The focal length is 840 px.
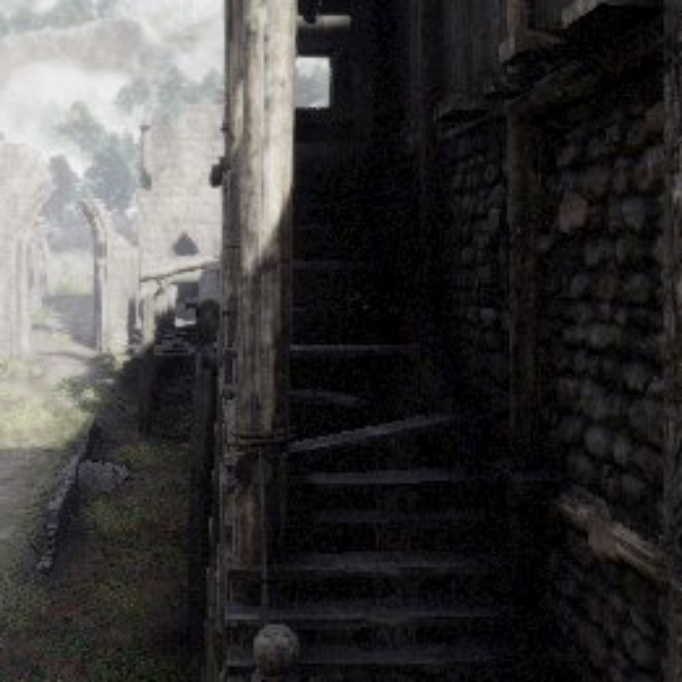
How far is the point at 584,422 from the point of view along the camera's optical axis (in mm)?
5886

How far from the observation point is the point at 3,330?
35383mm

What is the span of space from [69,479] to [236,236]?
1342 cm

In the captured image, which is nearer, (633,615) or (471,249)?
(633,615)

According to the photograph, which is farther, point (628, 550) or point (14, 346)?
point (14, 346)

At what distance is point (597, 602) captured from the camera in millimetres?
5772

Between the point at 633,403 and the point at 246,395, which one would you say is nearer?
the point at 633,403

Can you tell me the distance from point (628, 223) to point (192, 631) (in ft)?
36.7

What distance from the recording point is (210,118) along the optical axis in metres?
36.2

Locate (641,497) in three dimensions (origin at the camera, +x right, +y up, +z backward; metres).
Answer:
(1.64, -0.83, -5.08)

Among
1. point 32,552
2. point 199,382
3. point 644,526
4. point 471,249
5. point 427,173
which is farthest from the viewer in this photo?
point 32,552

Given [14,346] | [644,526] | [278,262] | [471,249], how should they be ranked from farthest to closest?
[14,346] → [471,249] → [278,262] → [644,526]

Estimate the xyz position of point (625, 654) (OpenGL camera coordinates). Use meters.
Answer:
(1.61, -1.77, -5.41)

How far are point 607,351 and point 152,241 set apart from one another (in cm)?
3259

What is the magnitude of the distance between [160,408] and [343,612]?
74.8 ft

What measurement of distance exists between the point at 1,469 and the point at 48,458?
1.40 metres

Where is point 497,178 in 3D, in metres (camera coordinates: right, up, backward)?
(1.32, 1.45, -7.35)

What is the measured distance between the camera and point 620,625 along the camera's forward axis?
5457 mm

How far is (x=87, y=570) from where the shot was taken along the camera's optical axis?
55.0 feet

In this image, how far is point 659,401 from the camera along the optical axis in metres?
4.86

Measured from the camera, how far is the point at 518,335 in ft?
22.1

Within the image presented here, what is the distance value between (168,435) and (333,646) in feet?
64.5

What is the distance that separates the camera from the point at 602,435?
5629mm
